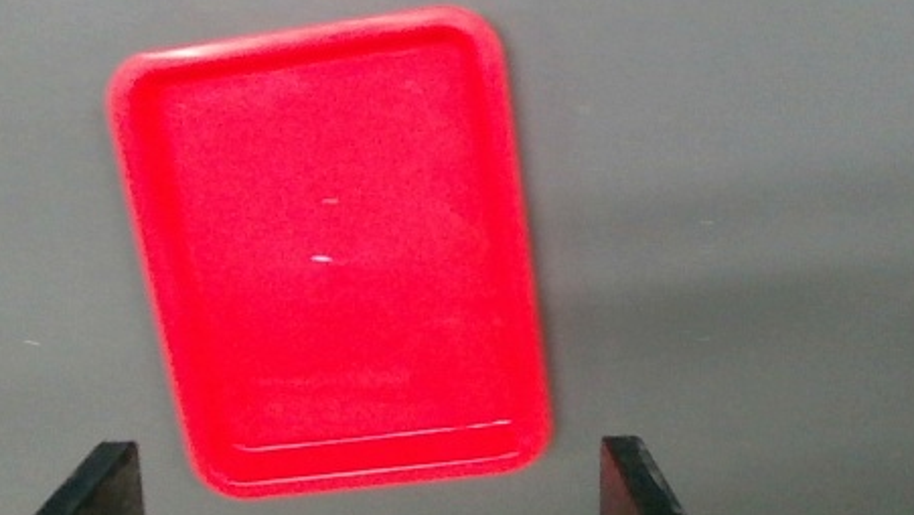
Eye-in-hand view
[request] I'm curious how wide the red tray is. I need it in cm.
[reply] approx. 27.0 cm
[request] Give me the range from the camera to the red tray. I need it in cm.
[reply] approx. 55.6 cm
